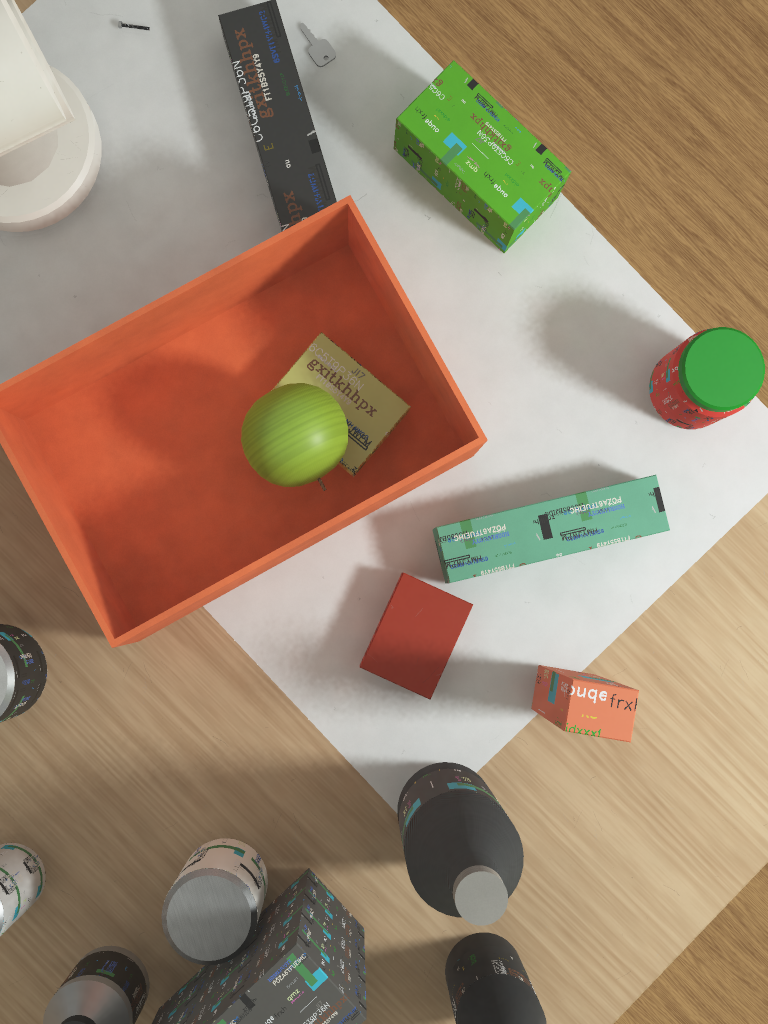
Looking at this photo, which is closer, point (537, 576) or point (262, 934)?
point (262, 934)

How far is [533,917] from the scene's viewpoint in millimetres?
1064

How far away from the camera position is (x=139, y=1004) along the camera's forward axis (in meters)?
1.01

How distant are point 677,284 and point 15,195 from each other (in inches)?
46.38

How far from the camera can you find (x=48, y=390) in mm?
1025

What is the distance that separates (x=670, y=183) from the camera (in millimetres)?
1996

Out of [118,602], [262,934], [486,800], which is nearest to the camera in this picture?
[486,800]

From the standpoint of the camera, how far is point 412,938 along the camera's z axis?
1062mm

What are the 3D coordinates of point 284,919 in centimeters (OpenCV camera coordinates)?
(-6.9, 28.2, 94.6)

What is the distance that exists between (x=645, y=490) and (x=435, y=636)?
0.19 meters

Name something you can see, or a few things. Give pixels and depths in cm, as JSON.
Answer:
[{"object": "jar", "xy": [707, 378], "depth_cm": 98.4}, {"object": "key", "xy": [318, 48], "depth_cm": 109.6}]

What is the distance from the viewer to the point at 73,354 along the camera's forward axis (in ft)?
3.17

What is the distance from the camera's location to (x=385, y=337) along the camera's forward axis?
3.556 ft

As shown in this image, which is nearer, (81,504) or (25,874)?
(25,874)

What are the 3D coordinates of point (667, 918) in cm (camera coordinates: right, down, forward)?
(22.1, 31.7, 106.7)

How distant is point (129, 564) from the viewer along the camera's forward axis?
1.07 metres

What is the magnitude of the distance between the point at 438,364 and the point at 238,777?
0.36 meters

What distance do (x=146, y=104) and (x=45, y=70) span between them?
0.627 ft
